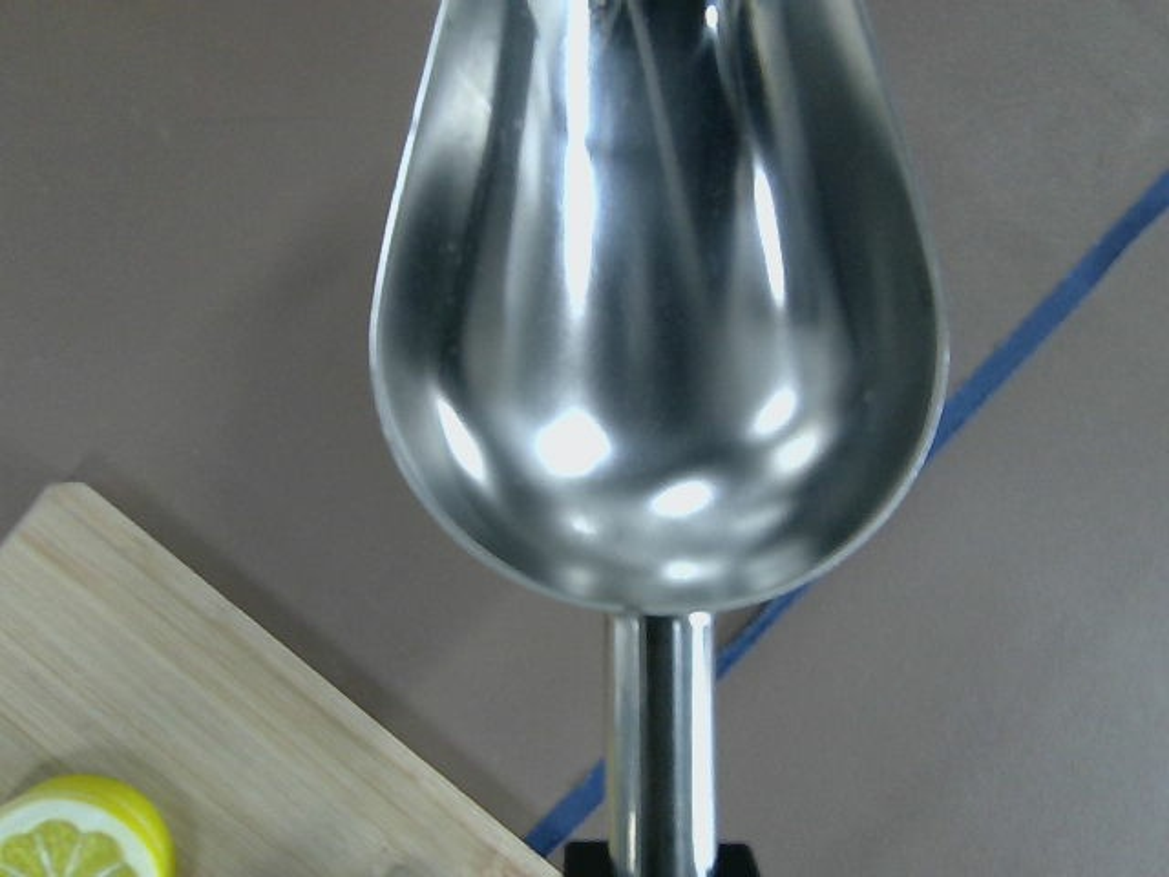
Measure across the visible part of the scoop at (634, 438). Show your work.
Real span ≈ 8.1 cm
Opposite edges: (389, 438), (928, 438)
Span in pixels = 928 - 389 = 539 px
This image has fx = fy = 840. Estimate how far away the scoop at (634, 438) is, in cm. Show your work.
Depth = focal length × real span / span in pixels = 840 × 8.1 / 539 = 12.6 cm
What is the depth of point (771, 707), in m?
0.281
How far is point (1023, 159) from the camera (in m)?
0.285
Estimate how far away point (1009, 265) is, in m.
0.285
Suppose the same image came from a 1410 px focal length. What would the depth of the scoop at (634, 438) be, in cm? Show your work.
Depth = focal length × real span / span in pixels = 1410 × 8.1 / 539 = 21.2 cm
